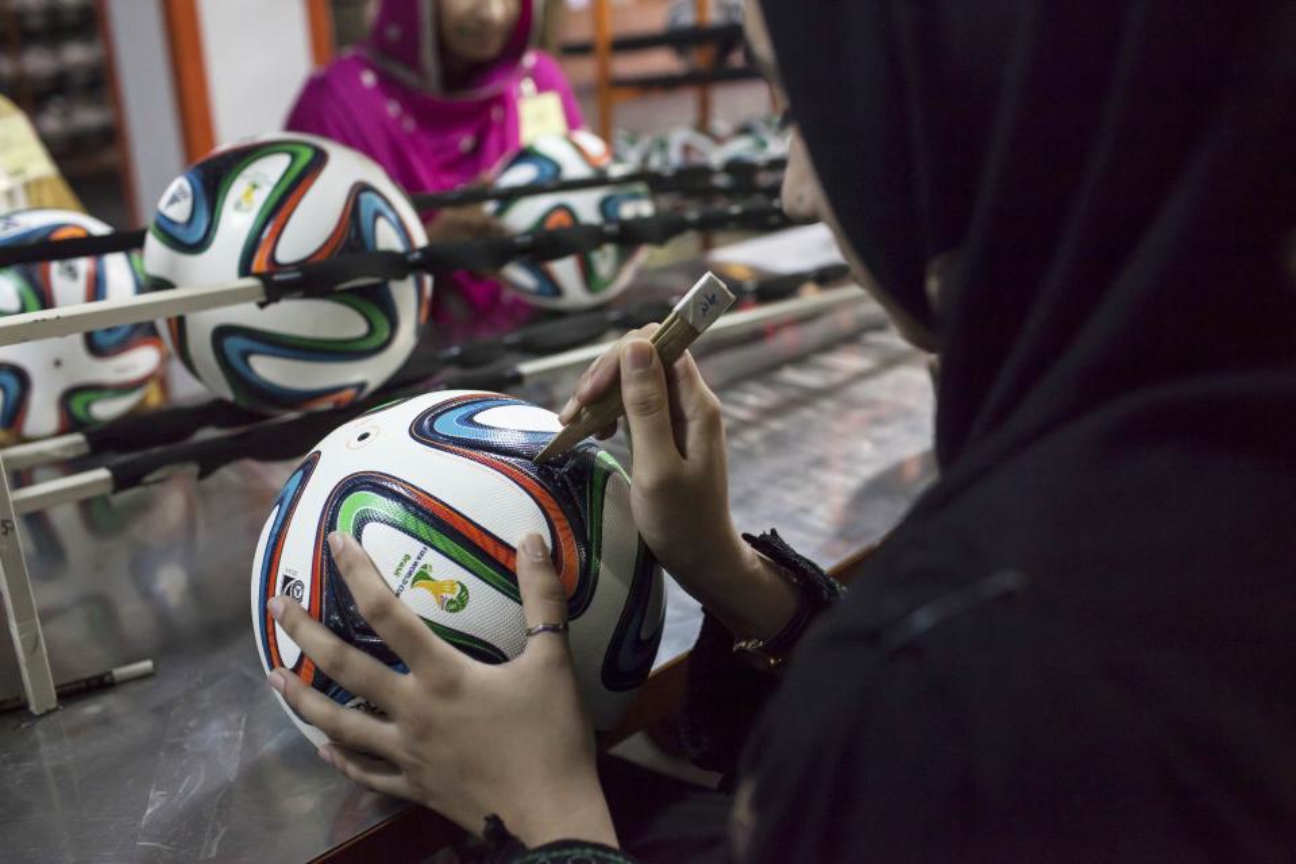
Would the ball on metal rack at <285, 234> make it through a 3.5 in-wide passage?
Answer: No.
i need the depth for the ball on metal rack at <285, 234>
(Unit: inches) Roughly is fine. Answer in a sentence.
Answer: The distance from the camera to the ball on metal rack at <285, 234> comes out to 47 in.
